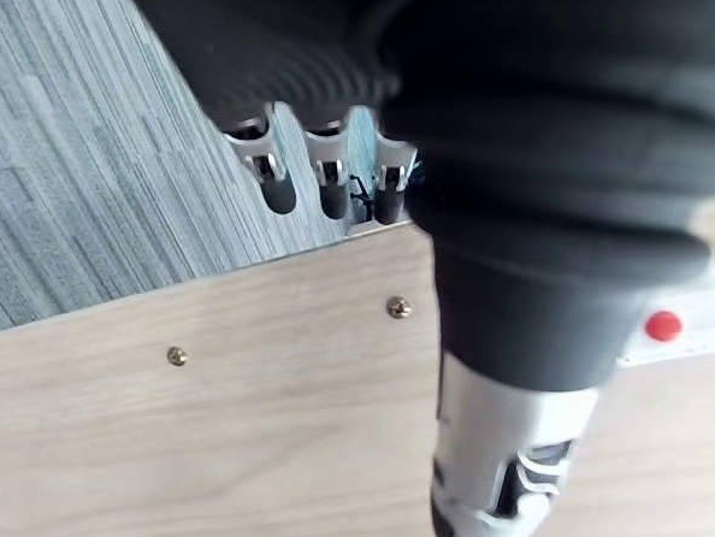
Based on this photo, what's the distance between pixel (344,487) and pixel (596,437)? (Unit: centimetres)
13.9 cm
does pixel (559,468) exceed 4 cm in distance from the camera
yes
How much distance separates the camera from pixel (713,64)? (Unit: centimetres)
About 3.4 cm.
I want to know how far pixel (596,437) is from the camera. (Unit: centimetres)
About 9.5 cm from the camera.
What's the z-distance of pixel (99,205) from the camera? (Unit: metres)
Approximately 0.844 m.
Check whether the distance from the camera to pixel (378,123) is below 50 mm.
no
